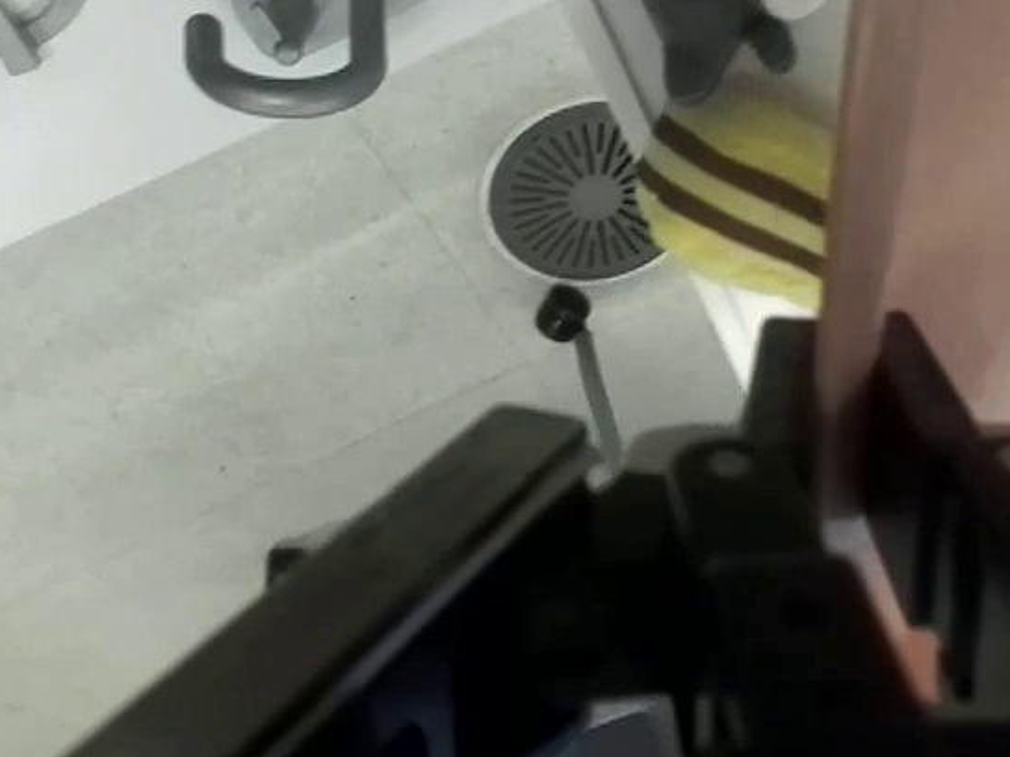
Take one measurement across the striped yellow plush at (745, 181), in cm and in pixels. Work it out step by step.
Physical size ≈ 5.2 cm
Opposite edges: (716, 278), (771, 99)
Size in the image = √((771 − 716)² + (278 − 99)²) = 187 px
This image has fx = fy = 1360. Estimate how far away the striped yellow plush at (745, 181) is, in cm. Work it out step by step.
Depth = focal length × physical size ÷ size in the image = 1360 × 5.2 ÷ 187 = 37.8 cm
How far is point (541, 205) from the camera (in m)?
1.381
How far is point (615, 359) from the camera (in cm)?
154.2
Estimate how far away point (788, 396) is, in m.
0.151
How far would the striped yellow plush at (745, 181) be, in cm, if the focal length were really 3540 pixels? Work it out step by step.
Depth = focal length × physical size ÷ size in the image = 3540 × 5.2 ÷ 187 = 98.4 cm
